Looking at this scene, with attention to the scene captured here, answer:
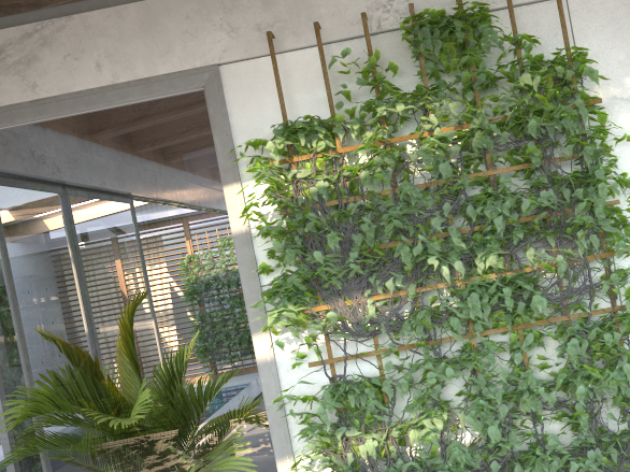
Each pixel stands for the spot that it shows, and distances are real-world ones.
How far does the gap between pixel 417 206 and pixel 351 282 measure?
45 cm

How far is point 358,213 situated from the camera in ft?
13.0

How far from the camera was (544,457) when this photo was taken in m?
3.78

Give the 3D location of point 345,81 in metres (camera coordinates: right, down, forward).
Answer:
(0.13, -0.66, 4.12)

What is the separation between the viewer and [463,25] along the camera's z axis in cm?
380

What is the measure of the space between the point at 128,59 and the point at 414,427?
77.8 inches

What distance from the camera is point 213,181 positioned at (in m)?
4.20

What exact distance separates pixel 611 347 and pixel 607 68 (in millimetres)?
1185

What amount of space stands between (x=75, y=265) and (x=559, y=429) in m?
2.22

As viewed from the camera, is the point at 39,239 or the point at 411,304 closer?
the point at 411,304

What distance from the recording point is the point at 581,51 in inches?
153

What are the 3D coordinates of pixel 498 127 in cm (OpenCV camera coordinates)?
(75, -45, 390)

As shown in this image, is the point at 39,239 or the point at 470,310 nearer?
the point at 470,310

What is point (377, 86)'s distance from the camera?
395cm

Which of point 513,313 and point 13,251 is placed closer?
point 513,313

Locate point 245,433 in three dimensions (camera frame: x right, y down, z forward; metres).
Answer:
(-0.30, 0.87, 4.18)

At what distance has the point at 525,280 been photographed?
3.88m

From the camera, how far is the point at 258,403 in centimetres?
417

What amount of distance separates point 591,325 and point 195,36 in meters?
2.07

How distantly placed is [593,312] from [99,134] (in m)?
2.25

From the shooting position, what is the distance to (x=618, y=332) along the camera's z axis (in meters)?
3.83
